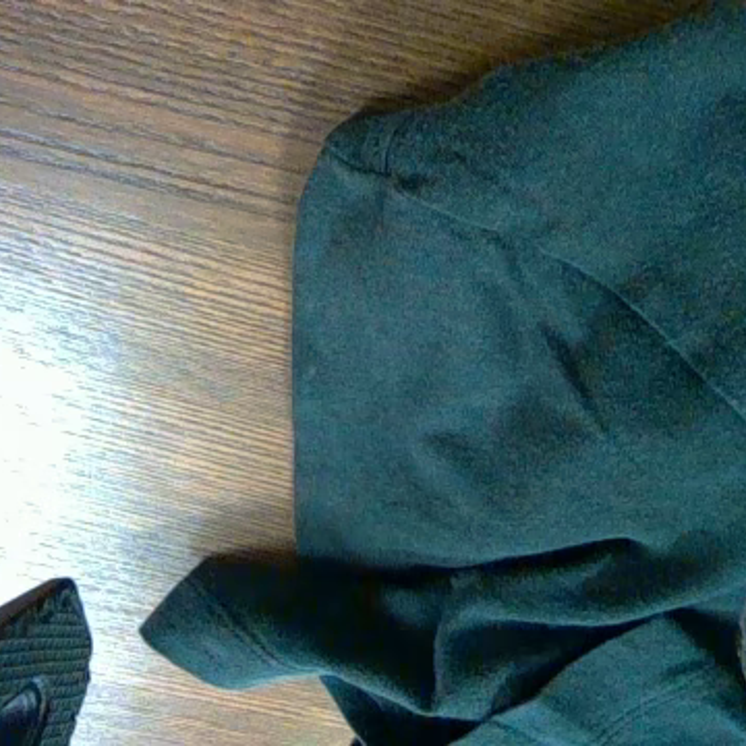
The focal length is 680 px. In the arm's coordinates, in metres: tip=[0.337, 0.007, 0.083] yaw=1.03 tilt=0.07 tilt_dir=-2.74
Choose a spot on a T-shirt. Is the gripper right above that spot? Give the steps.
T-shirt: at (680, 369)
Spot straight below the gripper: (435, 363)
Offset right in the image ~ 0.062 m
Offset up in the image ~ 0.001 m
Image right, in the arm's axes = (cos(yaw), sin(yaw)) = (cos(1.03), sin(1.03)) = (0.515, 0.857)
Image up, in the arm's axes = (-sin(yaw), cos(yaw)) = (-0.857, 0.515)
Move = offset right * image right + offset up * image up = 0.062 * (0.515, 0.857) + 0.001 * (-0.857, 0.515) = (0.031, 0.054) m
New position = tip + move = (0.337, 0.007) + (0.031, 0.054) = (0.368, 0.061) m
Length of the move = sqrt(0.031**2 + 0.054**2) = 0.062 m
Lined up (within 0.02 m)? 0.062 >= 0.02, so no
